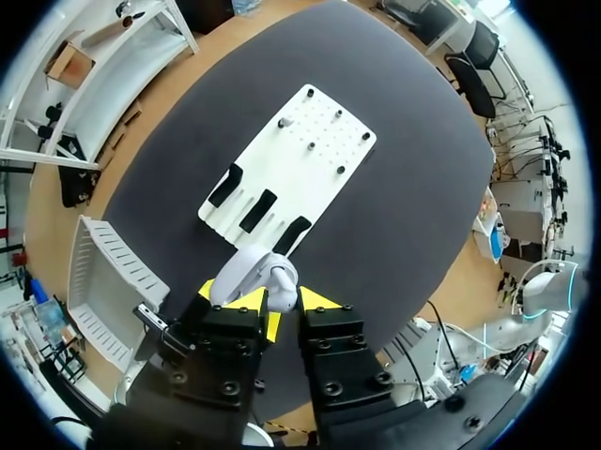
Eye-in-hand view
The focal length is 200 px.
What's the distance from my viewpoint to point (249, 89)?
1) 296 millimetres 2) 597 millimetres

1) 296 millimetres

Is the separation between point (162, 233) and the camera under 100 millimetres?
1) No 2) Yes

1) No

How far off is point (156, 300) from whoever took this picture?
1) 125 millimetres 2) 251 millimetres 3) 1018 millimetres 4) 505 millimetres

2) 251 millimetres

the depth at point (302, 69)?
1) 156 millimetres 2) 82 millimetres 3) 568 millimetres 4) 298 millimetres

4) 298 millimetres

Camera-to-point (385, 147) range?
1) 158 millimetres 2) 317 millimetres

2) 317 millimetres

How far into the scene is point (346, 185), counting from the camera?
1) 316 millimetres 2) 139 millimetres 3) 210 millimetres

1) 316 millimetres

Point (418, 360): less than 210 millimetres from camera?
1) No 2) Yes

1) No

